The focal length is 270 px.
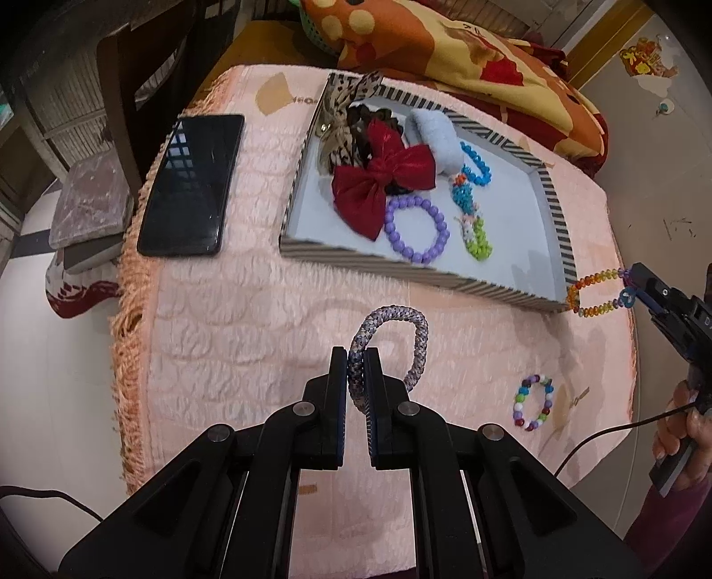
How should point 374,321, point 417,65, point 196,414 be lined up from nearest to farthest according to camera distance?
point 374,321
point 196,414
point 417,65

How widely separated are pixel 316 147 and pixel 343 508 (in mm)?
316

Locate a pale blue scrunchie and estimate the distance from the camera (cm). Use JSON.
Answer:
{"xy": [436, 138], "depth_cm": 24.2}

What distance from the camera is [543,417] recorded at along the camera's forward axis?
227 mm

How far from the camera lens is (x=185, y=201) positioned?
0.19m

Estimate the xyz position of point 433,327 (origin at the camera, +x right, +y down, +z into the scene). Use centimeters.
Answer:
(6.8, 3.1, 22.3)

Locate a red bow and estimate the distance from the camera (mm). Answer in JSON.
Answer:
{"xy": [382, 180], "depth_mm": 217}

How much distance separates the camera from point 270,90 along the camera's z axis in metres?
0.24

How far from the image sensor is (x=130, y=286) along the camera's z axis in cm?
16.7

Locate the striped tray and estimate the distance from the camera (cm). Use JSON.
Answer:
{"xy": [554, 209], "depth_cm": 29.0}

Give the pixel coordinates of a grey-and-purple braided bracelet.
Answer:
(420, 342)

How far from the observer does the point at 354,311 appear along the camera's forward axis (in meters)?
0.21

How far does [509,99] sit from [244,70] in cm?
37.4

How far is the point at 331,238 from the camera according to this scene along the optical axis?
0.22 meters

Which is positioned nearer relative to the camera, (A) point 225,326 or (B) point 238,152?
(A) point 225,326

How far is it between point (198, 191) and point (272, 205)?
0.07 meters

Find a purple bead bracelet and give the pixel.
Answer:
[416, 229]

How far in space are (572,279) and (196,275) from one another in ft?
1.29

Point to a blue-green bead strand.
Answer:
(471, 214)

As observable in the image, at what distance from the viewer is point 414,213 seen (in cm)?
24.8

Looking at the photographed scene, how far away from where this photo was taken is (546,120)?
1.005 ft

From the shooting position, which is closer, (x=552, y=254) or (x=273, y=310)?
(x=273, y=310)

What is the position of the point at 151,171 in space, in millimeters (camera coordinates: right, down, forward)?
(-191, -114, 190)
